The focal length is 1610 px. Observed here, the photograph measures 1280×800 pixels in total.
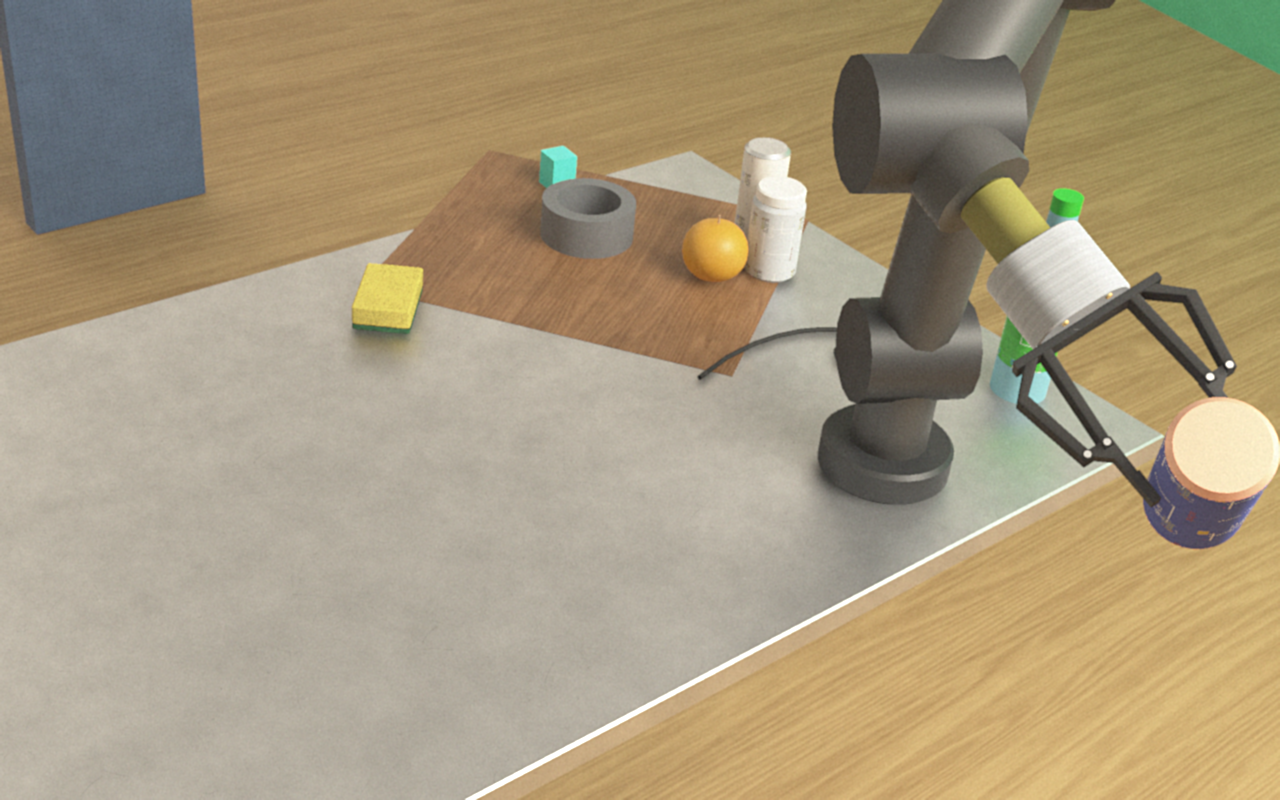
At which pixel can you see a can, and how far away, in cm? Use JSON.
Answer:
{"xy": [1211, 472], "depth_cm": 96.2}

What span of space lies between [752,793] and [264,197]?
197.1 centimetres

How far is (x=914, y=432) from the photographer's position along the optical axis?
1.513 m

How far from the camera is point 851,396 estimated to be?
1.500 meters

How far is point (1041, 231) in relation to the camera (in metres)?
1.078

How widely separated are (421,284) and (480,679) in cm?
59.8

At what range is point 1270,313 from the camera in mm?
3607

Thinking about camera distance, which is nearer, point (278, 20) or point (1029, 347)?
point (1029, 347)

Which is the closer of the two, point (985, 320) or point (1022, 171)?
point (1022, 171)

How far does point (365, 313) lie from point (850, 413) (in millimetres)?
517

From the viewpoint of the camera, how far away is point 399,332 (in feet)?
5.574

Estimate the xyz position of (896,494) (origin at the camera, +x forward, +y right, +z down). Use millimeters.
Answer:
(1516, 242, 89)

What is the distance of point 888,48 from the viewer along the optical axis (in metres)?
4.732

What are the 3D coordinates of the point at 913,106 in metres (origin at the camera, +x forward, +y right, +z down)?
(1.087, 0.185, -0.199)

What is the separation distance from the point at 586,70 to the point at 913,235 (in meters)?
3.142

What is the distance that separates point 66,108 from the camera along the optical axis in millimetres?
3321

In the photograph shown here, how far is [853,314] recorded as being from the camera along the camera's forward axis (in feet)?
4.870

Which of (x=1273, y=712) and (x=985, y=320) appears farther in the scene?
(x=985, y=320)
